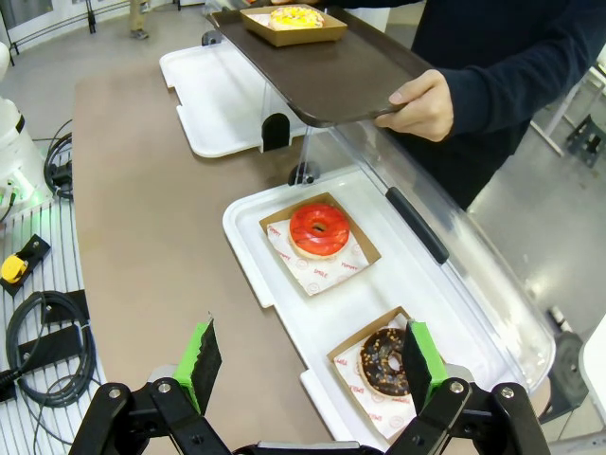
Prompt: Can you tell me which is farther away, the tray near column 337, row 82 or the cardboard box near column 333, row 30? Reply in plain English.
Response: Ranking the tray near column 337, row 82 and the cardboard box near column 333, row 30 by depth, the farther comes out as the cardboard box.

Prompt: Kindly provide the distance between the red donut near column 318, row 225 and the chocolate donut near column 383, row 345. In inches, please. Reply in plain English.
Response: In the real scene, the red donut near column 318, row 225 and the chocolate donut near column 383, row 345 are separated by 7.8 inches, point to point.

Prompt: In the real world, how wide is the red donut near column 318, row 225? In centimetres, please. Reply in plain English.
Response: The width across the red donut near column 318, row 225 works out to 8.9 centimetres.

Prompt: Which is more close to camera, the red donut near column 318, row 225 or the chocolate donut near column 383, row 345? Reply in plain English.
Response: In the depth comparison of the red donut near column 318, row 225 and the chocolate donut near column 383, row 345, the closer one is the chocolate donut.

